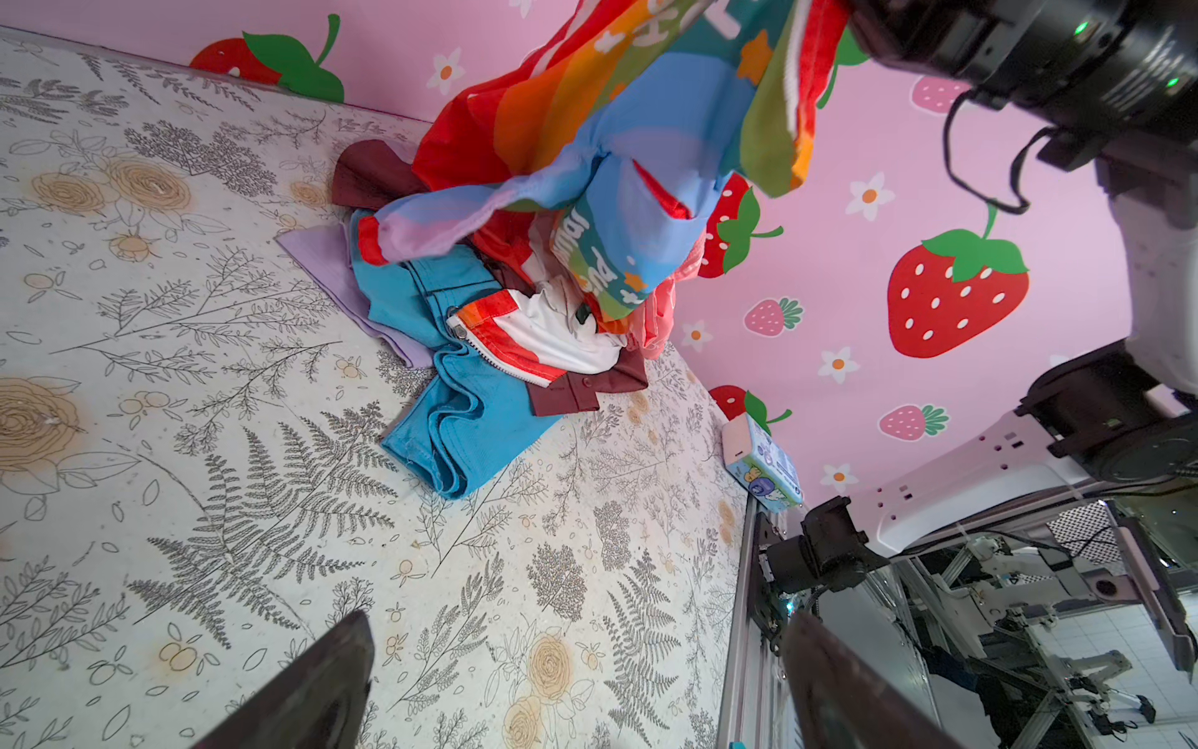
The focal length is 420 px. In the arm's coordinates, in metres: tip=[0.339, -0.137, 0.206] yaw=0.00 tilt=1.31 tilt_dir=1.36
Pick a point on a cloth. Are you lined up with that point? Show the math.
Cloth: pixel (318, 248)
Spot straight below the gripper: (327, 741)
Error right in the picture: about -0.126 m
Error up in the picture: about 0.291 m
Picture right, in the arm's axes = (cos(yaw), sin(yaw)) = (cos(0.00), sin(0.00)) = (1.000, 0.000)
Picture up, in the arm's axes = (-sin(yaw), cos(yaw)) = (0.000, 1.000)
Move = error right * picture right + error up * picture up = -0.126 * (1.000, 0.000) + 0.291 * (0.000, 1.000) = (-0.126, 0.291) m
Goal = tip + move = (0.339, -0.137) + (-0.126, 0.291) = (0.213, 0.154) m
Distance to move = sqrt((-0.126)^2 + 0.291^2) = 0.317 m
Lined up (within 0.02 m)? 0.317 >= 0.02, so no
